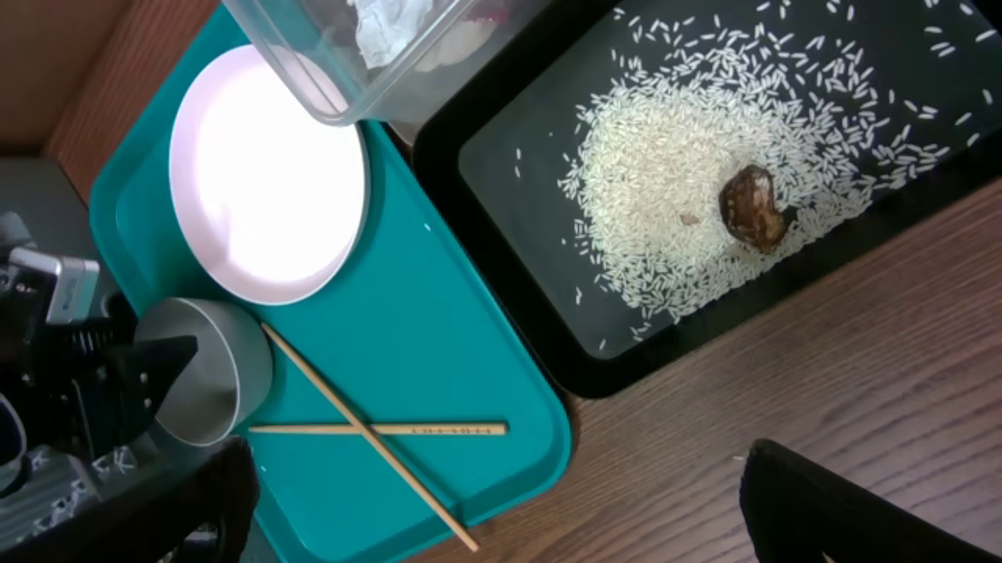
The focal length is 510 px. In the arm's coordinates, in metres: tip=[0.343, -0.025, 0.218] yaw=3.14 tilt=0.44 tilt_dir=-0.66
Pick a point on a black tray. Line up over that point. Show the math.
Black tray: at (592, 376)
Where the gripper would land: (630, 280)
Error right in the picture ~ -0.018 m
Error up in the picture ~ -0.059 m
Picture right, in the arm's axes = (cos(yaw), sin(yaw)) = (cos(3.14), sin(3.14)) = (-1.000, 0.002)
Picture up, in the arm's axes = (-sin(yaw), cos(yaw)) = (-0.002, -1.000)
Move = error right * picture right + error up * picture up = -0.018 * (-1.000, 0.002) + (-0.059) * (-0.002, -1.000) = (0.018, 0.059) m
Goal = tip + move = (0.343, -0.025) + (0.018, 0.059) = (0.361, 0.034) m
Distance to move = sqrt(0.018**2 + 0.059**2) = 0.062 m
Lined up already (within 0.02 m)? 0.062 >= 0.02, so no
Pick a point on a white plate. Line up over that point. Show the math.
White plate: at (270, 182)
Where the gripper would land: (630, 280)
Error right in the picture ~ -0.270 m
Error up in the picture ~ 0.060 m
Picture right, in the arm's axes = (cos(yaw), sin(yaw)) = (cos(3.14), sin(3.14)) = (-1.000, 0.002)
Picture up, in the arm's axes = (-sin(yaw), cos(yaw)) = (-0.002, -1.000)
Move = error right * picture right + error up * picture up = -0.270 * (-1.000, 0.002) + 0.060 * (-0.002, -1.000) = (0.270, -0.061) m
Goal = tip + move = (0.343, -0.025) + (0.270, -0.061) = (0.613, -0.086) m
Distance to move = sqrt(0.270**2 + (-0.061)**2) = 0.277 m
Lined up already (within 0.02 m)? 0.277 >= 0.02, so no
